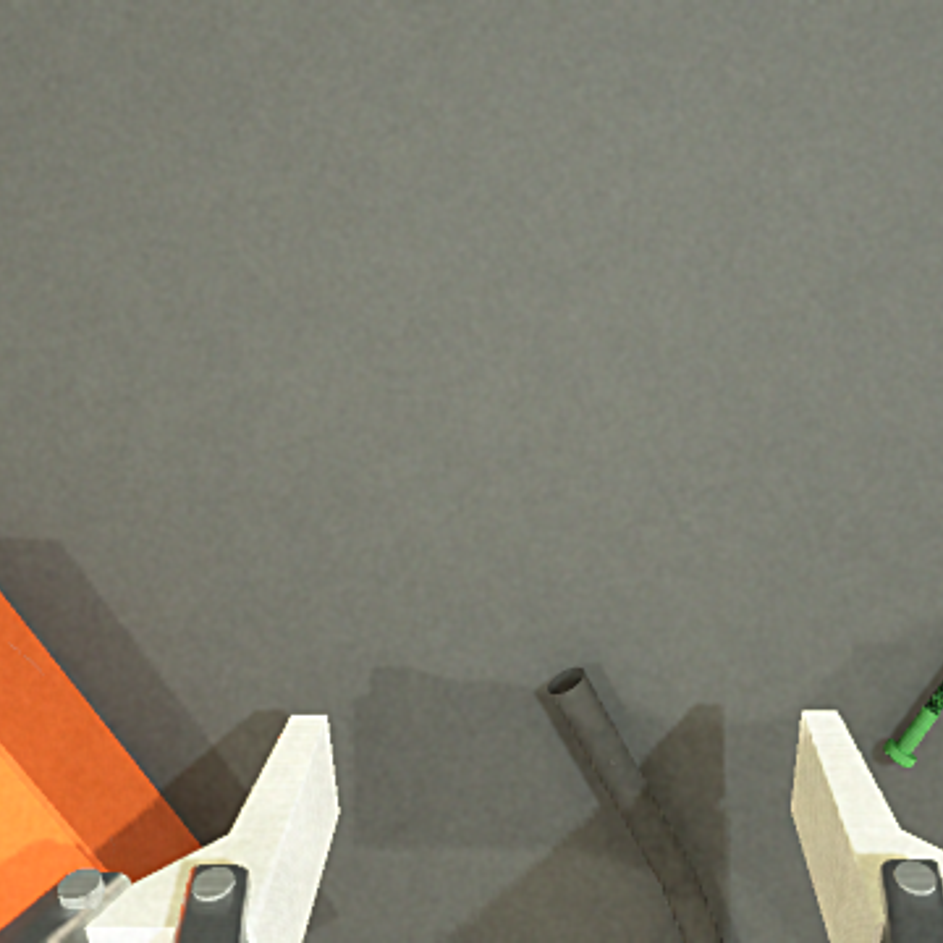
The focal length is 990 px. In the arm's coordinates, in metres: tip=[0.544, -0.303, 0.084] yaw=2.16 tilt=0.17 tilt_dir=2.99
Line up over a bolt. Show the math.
Bolt: at (931, 711)
Spot straight below the gripper: (551, 699)
Error right in the image ≈ 0.065 m
Error up in the image ≈ -0.005 m
Image right, in the arm's axes = (cos(yaw), sin(yaw)) = (cos(2.16), sin(2.16)) = (-0.556, 0.831)
Image up, in the arm's axes = (-sin(yaw), cos(yaw)) = (-0.831, -0.556)
Move = error right × image right + error up × image up = 0.065 × (-0.556, 0.831) + (-0.005) × (-0.831, -0.556) = (-0.032, 0.057) m
Target = tip + move = (0.544, -0.303) + (-0.032, 0.057) = (0.512, -0.246) m
Distance to move = √((-0.032)² + 0.057²) = 0.065 m
Lined up before the move (within 0.02 m)? 0.065 ≥ 0.02, so no
